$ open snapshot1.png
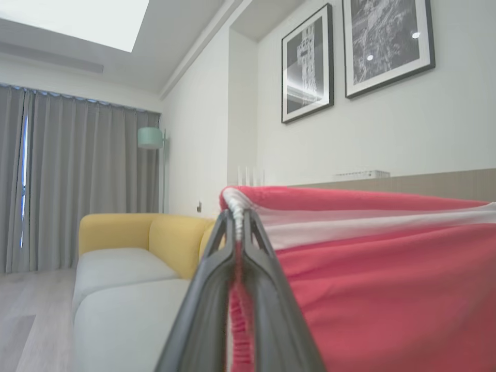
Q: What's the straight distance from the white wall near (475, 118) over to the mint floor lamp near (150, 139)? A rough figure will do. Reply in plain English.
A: About 281cm, straight-line.
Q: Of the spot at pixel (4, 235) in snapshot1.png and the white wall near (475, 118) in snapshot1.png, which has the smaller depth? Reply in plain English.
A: Going with the white wall near (475, 118) in snapshot1.png.
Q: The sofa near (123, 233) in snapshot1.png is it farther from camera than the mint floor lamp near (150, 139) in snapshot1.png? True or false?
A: False.
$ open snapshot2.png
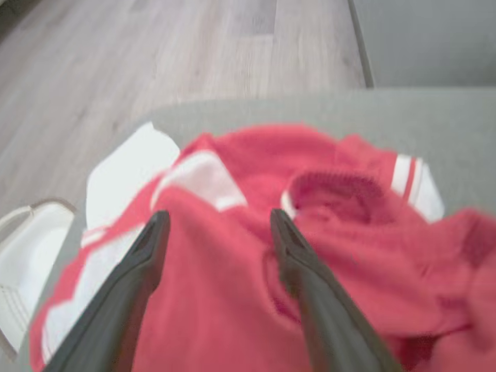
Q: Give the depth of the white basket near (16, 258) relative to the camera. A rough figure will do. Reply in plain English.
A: Estimated at 47cm.
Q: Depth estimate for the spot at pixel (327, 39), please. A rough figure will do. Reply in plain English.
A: 94cm from the camera.
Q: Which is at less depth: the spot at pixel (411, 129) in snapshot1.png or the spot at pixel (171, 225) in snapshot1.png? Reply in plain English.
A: It's the spot at pixel (411, 129) in snapshot1.png.
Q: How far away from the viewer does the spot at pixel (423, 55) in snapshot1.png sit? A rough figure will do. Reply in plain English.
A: Its depth is about 107cm.
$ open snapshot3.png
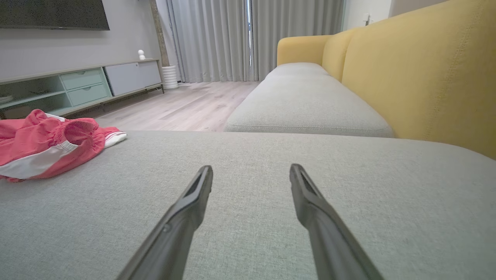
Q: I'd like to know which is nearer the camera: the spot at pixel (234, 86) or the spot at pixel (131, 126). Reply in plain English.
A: the spot at pixel (131, 126)
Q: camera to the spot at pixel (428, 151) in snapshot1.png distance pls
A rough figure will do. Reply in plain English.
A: Approximately 107cm.
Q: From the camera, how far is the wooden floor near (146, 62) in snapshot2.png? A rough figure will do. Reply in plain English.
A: The depth is 98cm.
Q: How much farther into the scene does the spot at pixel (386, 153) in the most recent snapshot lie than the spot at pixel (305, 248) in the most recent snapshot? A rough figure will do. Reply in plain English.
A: Looks like 15cm.
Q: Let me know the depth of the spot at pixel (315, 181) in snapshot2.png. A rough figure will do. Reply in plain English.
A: I'd estimate 16cm.
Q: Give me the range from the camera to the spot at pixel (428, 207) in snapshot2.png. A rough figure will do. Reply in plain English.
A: The camera is 19cm from the spot at pixel (428, 207) in snapshot2.png.
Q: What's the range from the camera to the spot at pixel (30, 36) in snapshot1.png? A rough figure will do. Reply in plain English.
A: It's 229cm away.
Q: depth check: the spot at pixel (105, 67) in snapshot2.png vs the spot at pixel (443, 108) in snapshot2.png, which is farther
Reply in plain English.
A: The spot at pixel (105, 67) in snapshot2.png.
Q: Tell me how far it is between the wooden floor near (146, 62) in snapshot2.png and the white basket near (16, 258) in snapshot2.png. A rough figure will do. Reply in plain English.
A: Looks like 83cm.
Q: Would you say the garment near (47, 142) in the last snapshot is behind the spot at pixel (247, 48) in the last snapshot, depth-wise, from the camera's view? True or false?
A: False.
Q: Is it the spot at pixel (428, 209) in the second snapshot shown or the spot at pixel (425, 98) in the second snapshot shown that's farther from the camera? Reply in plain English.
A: The spot at pixel (425, 98) in the second snapshot shown is further away.
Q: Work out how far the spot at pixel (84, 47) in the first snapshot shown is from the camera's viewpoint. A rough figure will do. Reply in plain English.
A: Roughly 250cm.
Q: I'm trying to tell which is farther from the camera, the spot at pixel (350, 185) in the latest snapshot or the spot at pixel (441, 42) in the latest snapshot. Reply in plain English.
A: The spot at pixel (441, 42) in the latest snapshot, I'd say.
